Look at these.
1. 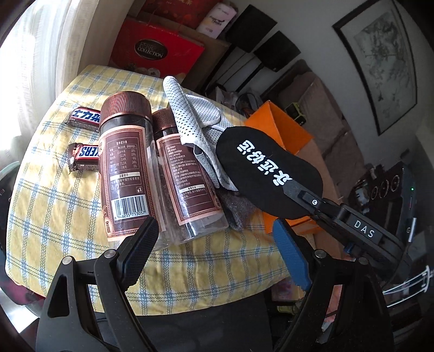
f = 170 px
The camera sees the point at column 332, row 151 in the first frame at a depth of 124 cm.
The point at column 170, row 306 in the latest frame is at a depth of 14 cm.
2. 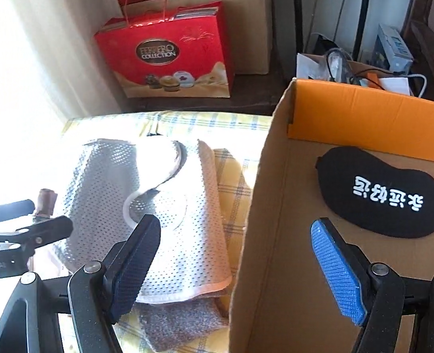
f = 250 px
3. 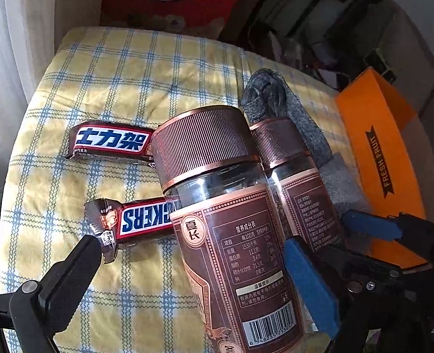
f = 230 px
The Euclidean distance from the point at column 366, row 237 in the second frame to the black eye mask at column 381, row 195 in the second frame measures 5 cm.
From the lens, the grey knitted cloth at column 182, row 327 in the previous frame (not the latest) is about 20 cm away.
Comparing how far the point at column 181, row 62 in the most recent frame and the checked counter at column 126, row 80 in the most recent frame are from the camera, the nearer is the checked counter at column 126, row 80 in the most recent frame.
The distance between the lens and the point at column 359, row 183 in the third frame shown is 29 cm.
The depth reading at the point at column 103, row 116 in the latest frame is 18 cm.
